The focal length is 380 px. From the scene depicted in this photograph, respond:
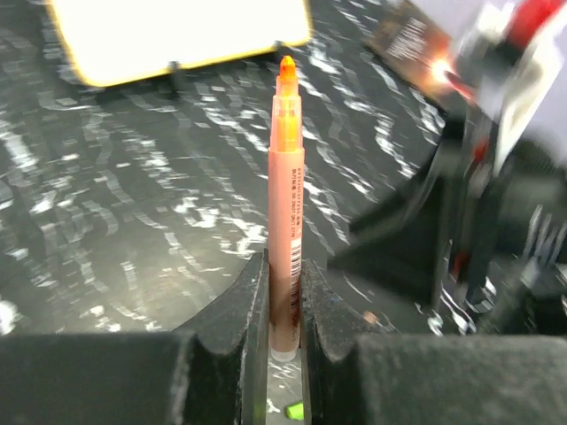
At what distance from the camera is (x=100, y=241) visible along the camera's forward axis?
359 millimetres

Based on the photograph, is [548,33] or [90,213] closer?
[548,33]

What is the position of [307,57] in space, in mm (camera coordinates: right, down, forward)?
(35, -223, 549)

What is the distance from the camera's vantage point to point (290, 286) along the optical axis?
0.398 feet

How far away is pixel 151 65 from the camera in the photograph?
0.407 m

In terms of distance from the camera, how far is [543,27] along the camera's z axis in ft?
0.533

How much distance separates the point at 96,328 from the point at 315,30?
49.5 cm

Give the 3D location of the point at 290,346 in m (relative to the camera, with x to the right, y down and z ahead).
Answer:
(0.002, 0.045, 0.127)

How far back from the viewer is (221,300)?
9.6 centimetres

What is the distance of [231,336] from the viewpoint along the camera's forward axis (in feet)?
0.237

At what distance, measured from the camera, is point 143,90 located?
1.420 ft

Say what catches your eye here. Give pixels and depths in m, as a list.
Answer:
- whiteboard [178, 35]: 0.420 m
- orange pen [285, 195]: 0.111 m

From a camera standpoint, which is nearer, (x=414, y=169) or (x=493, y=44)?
(x=493, y=44)

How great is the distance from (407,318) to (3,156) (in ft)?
1.490

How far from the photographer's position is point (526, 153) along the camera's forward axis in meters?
0.209

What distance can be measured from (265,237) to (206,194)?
0.258ft

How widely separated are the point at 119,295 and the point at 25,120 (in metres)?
0.195

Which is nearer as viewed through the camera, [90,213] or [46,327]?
[46,327]
